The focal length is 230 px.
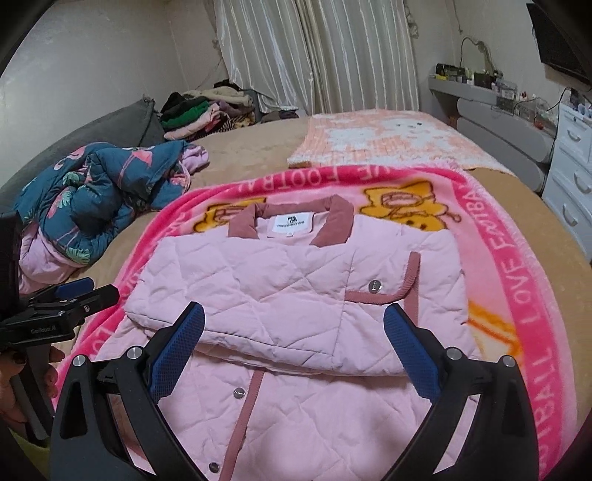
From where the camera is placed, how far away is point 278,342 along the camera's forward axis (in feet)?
0.685

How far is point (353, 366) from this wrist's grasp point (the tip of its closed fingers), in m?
0.105

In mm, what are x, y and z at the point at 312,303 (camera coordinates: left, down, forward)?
(-19, 64, 235)

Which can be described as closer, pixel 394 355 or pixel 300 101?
pixel 394 355

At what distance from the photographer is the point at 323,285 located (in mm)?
250

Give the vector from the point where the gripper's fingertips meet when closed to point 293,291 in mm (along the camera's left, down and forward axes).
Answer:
(3, 18, 122)

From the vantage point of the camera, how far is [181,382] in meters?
0.220

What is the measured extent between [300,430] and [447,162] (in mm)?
718

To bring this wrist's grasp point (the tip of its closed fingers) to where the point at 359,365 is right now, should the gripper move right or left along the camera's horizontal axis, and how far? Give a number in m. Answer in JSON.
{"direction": "right", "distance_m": 0.057}

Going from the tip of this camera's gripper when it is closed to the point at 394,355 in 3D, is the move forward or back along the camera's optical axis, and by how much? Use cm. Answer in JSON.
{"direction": "forward", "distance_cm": 3.9}

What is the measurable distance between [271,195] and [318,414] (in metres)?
0.496

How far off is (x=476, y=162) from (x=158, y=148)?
46.97 inches

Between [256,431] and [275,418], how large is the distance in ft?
0.085

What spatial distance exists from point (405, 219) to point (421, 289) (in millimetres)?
212

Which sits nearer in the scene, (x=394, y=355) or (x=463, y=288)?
(x=394, y=355)

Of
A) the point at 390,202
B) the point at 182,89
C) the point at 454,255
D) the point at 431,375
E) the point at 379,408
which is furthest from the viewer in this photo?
the point at 182,89

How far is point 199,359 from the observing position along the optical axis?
247 mm

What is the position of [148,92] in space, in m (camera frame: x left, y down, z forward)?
(1.531, -1.575, 1.603)

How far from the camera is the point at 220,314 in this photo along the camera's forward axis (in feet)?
0.776

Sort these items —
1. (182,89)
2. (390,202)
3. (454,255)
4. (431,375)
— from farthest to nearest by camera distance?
(182,89) → (390,202) → (454,255) → (431,375)

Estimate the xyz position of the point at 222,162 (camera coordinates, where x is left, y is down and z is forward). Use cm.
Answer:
(33.0, -36.4, 95.3)

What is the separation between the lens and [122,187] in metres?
0.650

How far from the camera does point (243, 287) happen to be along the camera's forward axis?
10.36 inches

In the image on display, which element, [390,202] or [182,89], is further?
[182,89]

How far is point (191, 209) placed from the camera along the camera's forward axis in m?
0.586

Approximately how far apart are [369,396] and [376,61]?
2743 millimetres

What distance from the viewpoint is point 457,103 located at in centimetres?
151.8
